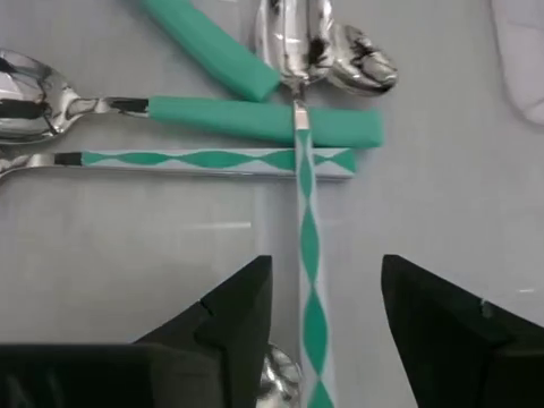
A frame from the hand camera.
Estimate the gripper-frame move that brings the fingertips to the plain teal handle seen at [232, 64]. 1.5 inches left, then 2.3 inches up, then 3.3 inches forward
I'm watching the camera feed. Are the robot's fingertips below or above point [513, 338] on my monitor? above
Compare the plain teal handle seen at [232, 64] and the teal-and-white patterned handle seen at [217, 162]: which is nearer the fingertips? teal-and-white patterned handle
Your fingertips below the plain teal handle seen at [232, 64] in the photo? yes
